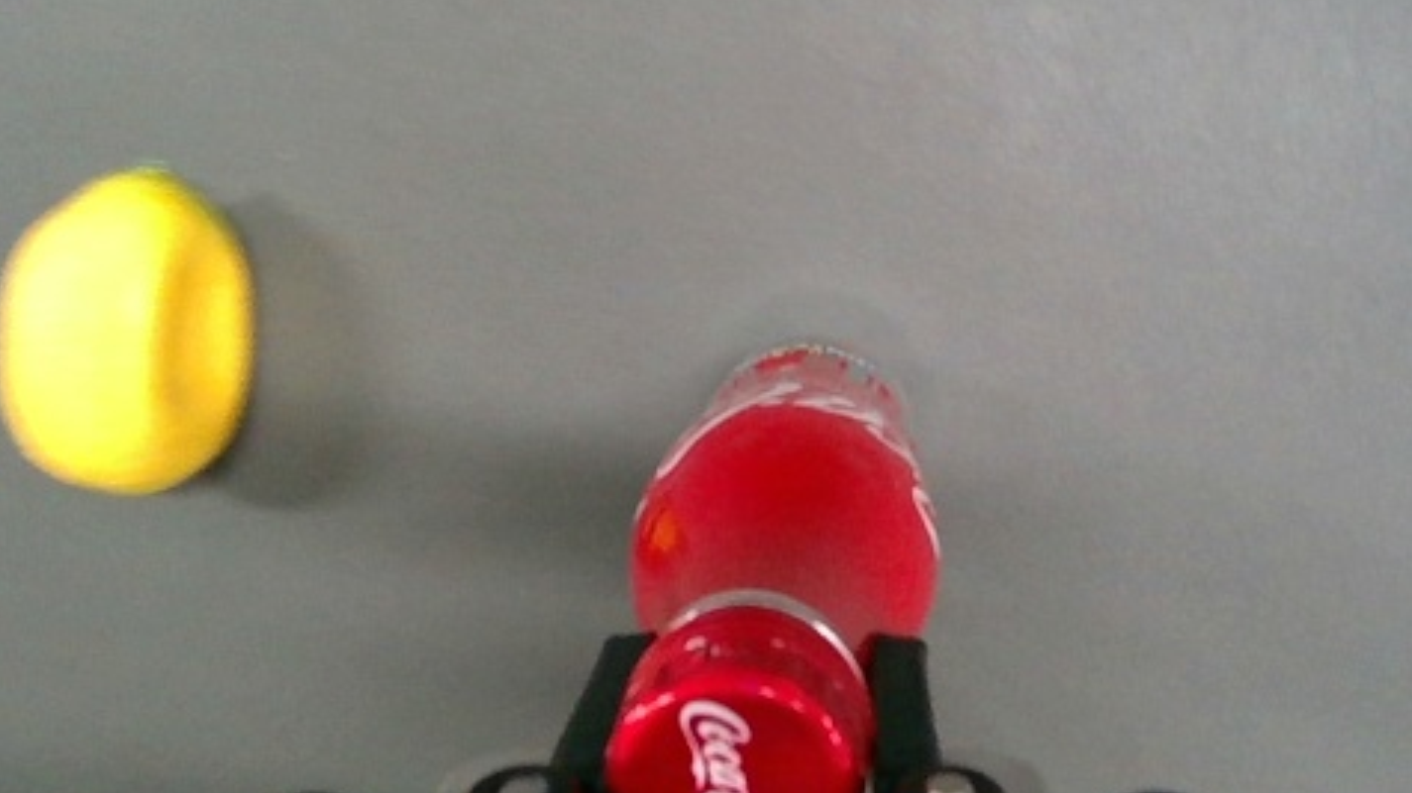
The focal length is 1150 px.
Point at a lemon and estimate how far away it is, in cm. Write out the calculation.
Pixel: (123, 316)
Opposite edges: (123, 173), (123, 491)
Span in the image = 491 - 173 = 318 px
Actual span ≈ 8.3 cm
Distance = focal length × actual span / span in the image = 1150 × 8.3 / 318 = 30.0 cm
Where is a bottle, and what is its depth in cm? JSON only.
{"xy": [783, 524], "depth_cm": 15.2}
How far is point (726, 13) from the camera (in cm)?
31.8
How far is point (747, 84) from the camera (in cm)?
31.9
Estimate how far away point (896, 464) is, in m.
0.178
